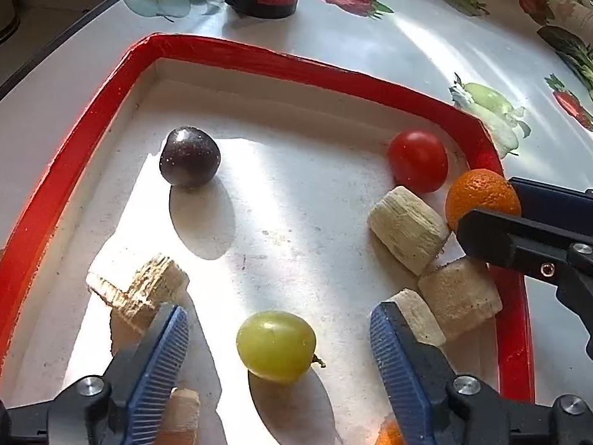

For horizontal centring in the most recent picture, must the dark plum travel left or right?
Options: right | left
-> right
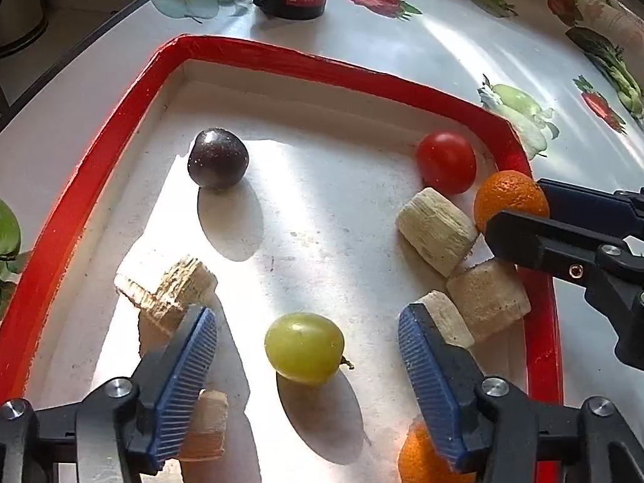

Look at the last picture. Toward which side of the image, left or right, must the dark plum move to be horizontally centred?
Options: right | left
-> right
